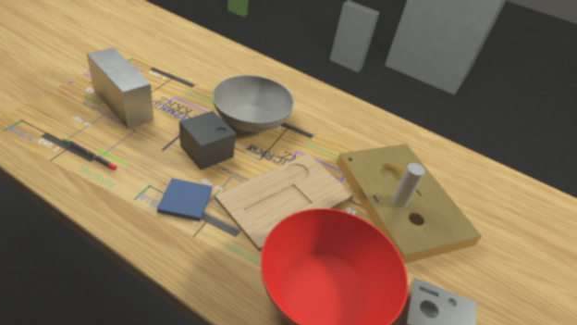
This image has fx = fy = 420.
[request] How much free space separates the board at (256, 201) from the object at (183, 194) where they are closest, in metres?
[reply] 0.008
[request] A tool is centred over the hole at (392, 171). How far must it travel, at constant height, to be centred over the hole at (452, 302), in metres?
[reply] 0.231
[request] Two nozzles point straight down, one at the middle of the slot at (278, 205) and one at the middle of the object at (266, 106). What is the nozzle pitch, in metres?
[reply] 0.211
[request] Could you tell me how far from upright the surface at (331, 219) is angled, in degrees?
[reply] 19
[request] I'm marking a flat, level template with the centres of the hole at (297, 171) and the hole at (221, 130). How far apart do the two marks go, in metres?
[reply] 0.130
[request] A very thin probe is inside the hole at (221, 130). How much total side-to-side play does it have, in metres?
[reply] 0.016
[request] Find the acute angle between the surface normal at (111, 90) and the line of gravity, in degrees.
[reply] 90
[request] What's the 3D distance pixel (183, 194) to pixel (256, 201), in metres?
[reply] 0.105
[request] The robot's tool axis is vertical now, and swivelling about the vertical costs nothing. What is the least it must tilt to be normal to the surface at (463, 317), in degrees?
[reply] 0
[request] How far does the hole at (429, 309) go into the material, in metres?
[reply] 0.012
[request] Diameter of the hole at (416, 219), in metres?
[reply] 0.024
